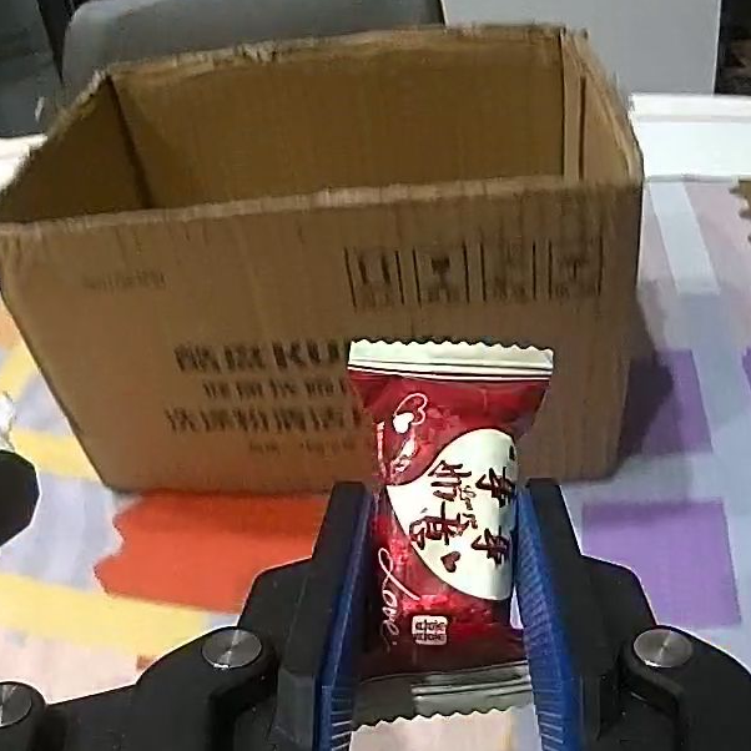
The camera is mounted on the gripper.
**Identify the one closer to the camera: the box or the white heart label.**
the white heart label

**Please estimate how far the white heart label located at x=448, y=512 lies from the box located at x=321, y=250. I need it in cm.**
14 cm

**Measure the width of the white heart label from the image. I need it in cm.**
2 cm

